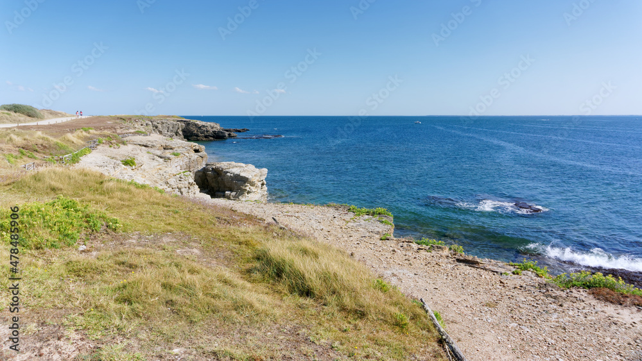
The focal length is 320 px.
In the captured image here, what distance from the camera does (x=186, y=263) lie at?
881cm

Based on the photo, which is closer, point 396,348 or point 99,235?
point 396,348

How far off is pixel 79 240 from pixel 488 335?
39.5 ft

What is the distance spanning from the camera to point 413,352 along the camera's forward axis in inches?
259

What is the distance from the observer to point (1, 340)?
16.9 feet

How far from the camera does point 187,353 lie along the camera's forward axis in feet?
18.3

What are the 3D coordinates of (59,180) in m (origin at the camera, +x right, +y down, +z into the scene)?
(-12.61, 0.00, 15.21)

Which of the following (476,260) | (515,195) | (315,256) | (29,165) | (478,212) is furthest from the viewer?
(515,195)

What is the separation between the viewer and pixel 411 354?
651 cm

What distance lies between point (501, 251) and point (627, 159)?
1977 inches

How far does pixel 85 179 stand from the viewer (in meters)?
16.0

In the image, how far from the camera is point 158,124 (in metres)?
73.4

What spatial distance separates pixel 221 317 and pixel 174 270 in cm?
215

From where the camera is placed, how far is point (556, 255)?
17.9m

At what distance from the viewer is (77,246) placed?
9.34m

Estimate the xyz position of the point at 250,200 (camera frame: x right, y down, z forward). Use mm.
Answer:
(-5664, 1603, 25422)

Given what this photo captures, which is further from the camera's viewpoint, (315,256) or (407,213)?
(407,213)

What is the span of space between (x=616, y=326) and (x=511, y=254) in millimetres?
9393

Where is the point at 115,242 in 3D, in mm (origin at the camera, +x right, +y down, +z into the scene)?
(-6592, 2001, 10141)

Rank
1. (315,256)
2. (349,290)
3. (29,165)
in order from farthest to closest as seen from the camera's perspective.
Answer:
(29,165) > (315,256) > (349,290)

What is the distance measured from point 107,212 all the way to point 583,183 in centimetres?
4264

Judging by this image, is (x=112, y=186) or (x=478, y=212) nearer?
(x=112, y=186)

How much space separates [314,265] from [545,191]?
31.3 meters
